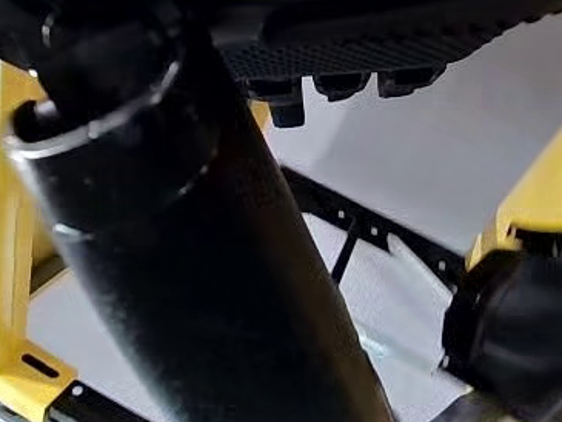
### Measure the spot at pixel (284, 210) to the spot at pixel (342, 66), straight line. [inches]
1.2 in

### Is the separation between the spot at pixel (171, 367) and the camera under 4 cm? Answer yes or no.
no

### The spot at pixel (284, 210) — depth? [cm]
6.2 cm

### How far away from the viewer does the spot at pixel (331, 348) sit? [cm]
6.6 cm

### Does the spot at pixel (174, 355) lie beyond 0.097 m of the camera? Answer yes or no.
no

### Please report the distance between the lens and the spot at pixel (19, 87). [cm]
22.0 cm

